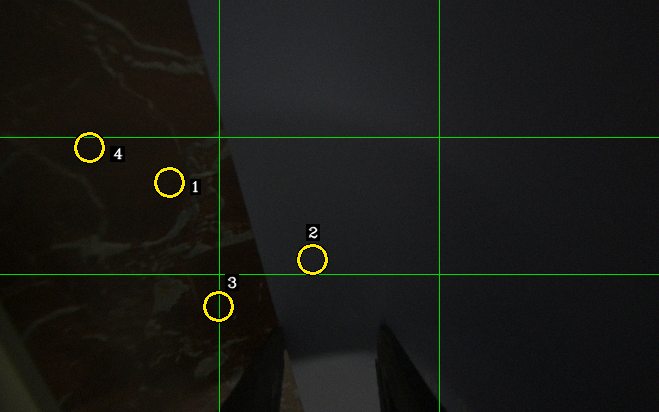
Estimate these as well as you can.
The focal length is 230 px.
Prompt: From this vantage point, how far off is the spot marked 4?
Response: 7.0 cm

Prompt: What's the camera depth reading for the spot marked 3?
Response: 8.8 cm

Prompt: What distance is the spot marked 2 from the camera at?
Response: 9.4 cm

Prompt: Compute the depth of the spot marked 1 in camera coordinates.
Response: 7.8 cm

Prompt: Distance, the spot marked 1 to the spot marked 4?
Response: 2.3 cm

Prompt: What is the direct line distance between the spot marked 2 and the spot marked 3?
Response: 3.9 cm

